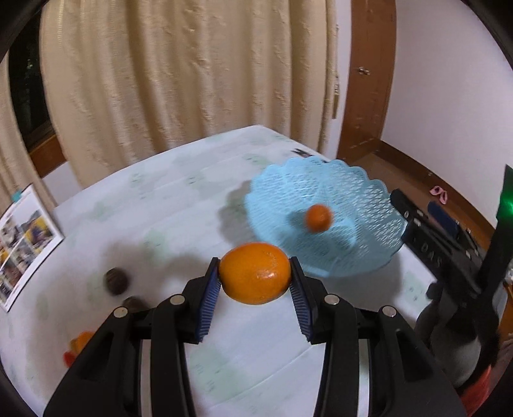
The breadth of the large orange is about 3.9 cm.
In the real scene, the light blue lattice basket at (362, 192) and the large orange at (256, 273) are separated by 26.5 cm, point to point.
Relative to the camera, the large orange sits at a depth of 9.6 cm.
By my estimate, the bench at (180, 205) is 32.1 cm from the camera.
